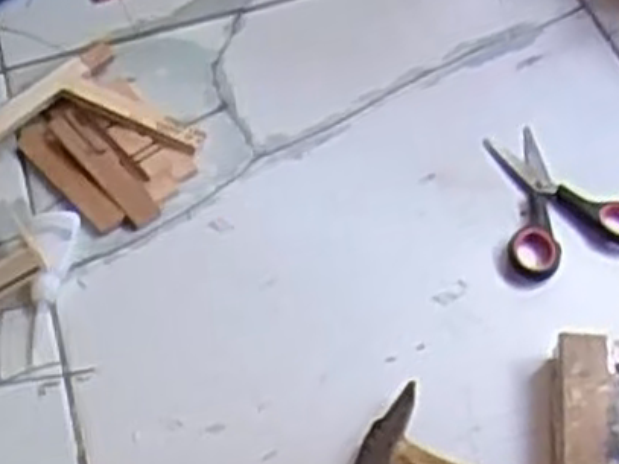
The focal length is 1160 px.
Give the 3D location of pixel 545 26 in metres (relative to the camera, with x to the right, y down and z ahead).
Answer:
(0.160, -0.140, 0.804)

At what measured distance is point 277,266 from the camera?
2.289 feet

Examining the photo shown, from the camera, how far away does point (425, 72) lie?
0.78 meters

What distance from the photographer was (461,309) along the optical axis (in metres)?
0.68

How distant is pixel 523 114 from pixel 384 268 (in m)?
0.15

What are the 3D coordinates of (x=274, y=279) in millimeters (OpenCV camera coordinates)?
(-21, 28, 693)

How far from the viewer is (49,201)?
723 millimetres

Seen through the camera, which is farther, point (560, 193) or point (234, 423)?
point (560, 193)

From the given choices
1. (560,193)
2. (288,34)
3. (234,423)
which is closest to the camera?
(234,423)

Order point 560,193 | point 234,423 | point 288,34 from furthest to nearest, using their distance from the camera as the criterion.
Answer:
point 288,34 > point 560,193 > point 234,423

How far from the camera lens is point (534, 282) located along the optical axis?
2.233 ft

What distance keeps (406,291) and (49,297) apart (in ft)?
0.69

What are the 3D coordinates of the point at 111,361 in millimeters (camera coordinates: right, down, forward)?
(-113, 74, 659)

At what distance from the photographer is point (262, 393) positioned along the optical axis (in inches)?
25.51

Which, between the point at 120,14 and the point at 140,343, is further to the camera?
the point at 120,14

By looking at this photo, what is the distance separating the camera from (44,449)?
631mm

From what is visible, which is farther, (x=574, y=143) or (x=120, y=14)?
(x=120, y=14)

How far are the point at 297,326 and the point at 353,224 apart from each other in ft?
0.26

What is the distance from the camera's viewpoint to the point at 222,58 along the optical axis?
0.79 m

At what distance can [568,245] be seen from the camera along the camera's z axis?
0.69 m

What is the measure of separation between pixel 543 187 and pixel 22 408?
33.6 cm

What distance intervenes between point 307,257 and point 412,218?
70 mm

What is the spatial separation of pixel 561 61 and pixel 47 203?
35.0 centimetres
